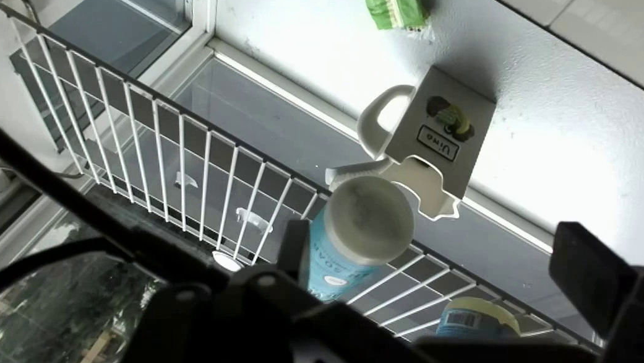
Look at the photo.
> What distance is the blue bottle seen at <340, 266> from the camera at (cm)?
31.3
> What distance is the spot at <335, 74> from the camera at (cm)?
75.1
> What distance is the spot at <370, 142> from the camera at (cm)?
58.5
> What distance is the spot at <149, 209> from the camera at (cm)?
60.4
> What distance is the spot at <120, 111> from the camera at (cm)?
46.1
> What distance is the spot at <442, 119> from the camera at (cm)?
58.9
